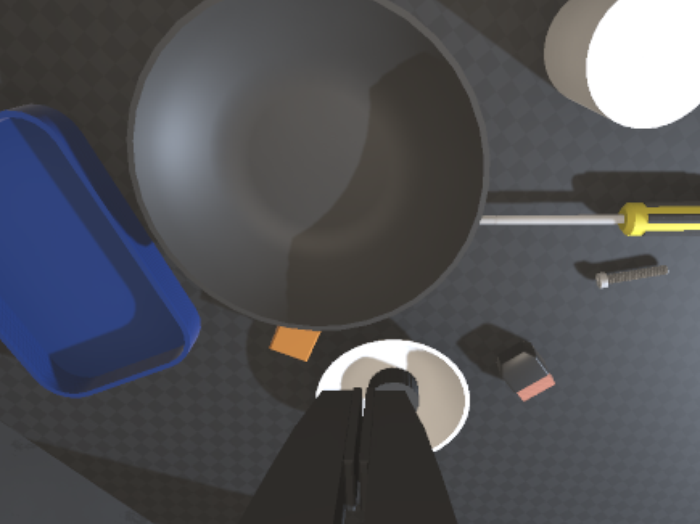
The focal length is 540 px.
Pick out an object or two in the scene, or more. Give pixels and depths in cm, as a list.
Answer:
- cap [396, 381]: 33.5 cm
- screwdriver [654, 219]: 27.7 cm
- bolt [630, 275]: 30.6 cm
- cylinder [638, 50]: 20.2 cm
- cube [293, 341]: 32.1 cm
- bowl [308, 153]: 29.3 cm

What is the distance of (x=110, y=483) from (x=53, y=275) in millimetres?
173

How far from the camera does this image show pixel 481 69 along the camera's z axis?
0.891ft

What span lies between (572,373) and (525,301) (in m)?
0.07

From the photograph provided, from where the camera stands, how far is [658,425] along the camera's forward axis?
1.181 feet

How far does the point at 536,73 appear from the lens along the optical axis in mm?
270

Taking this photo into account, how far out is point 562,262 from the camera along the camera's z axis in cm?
31.3

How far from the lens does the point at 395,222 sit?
30.3 cm

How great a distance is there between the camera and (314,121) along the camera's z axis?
285 mm

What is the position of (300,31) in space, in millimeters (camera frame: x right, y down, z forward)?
(-23, -109, 258)

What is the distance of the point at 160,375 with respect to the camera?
1.207 feet

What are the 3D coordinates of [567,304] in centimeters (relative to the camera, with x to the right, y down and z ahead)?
(13.7, 2.7, 32.5)

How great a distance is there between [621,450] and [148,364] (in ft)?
1.09

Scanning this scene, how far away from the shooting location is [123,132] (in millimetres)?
300
